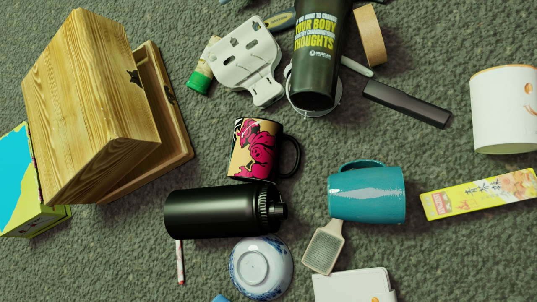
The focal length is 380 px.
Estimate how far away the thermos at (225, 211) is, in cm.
63.4
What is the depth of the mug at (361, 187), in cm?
57.2
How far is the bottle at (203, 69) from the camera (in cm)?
73.7
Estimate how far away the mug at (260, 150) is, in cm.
64.4
